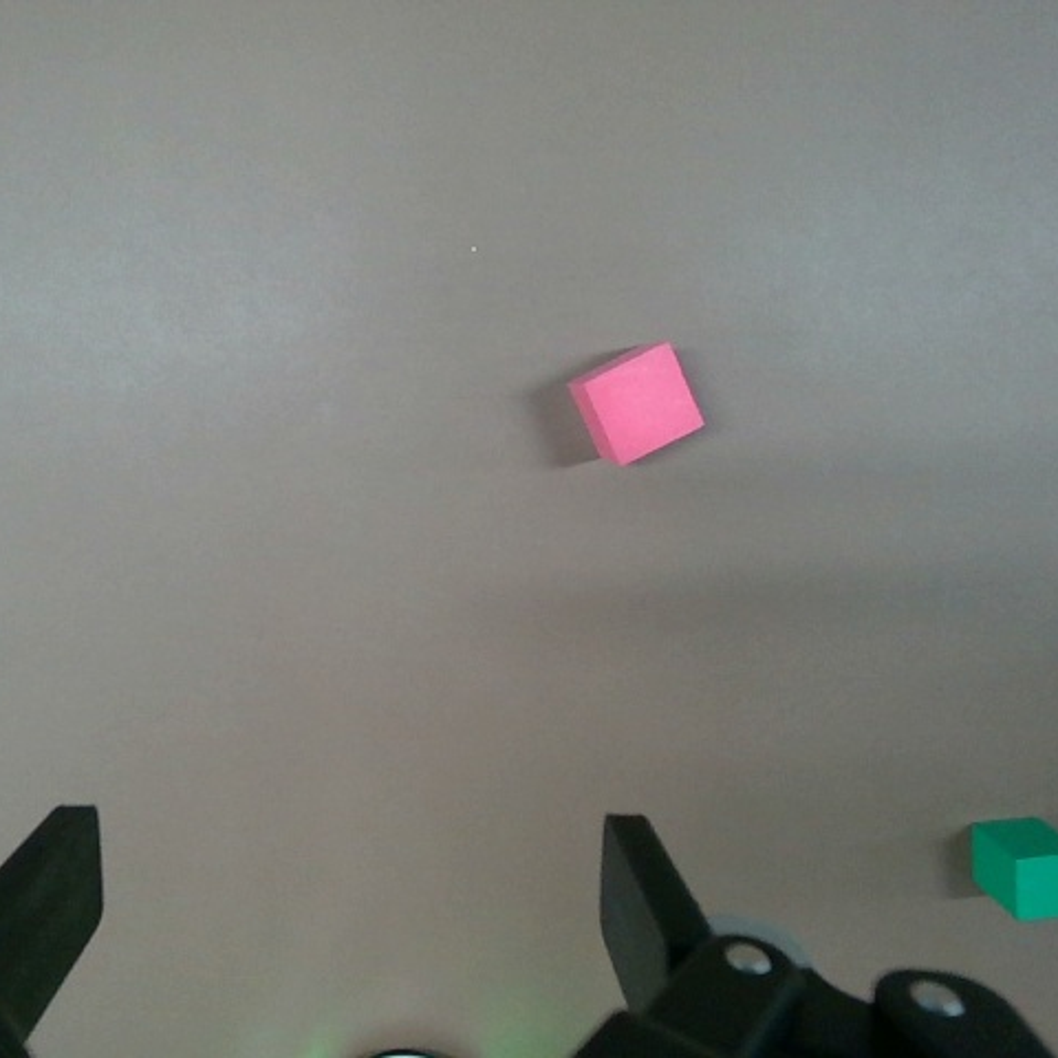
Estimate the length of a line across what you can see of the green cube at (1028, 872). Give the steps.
Physical size ≈ 7.5 cm
Opposite edges: (1028, 818), (1028, 922)
Size in pixels = 922 − 818 = 104 px
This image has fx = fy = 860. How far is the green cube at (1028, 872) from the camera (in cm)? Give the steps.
Distance from the camera = focal length × physical size ÷ size in pixels = 860 × 7.5 ÷ 104 = 62.0 cm
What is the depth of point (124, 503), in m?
0.62
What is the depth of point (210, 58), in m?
0.57
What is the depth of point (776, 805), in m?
0.65
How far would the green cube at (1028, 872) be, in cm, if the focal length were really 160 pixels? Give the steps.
Distance from the camera = focal length × physical size ÷ size in pixels = 160 × 7.5 ÷ 104 = 11.5 cm
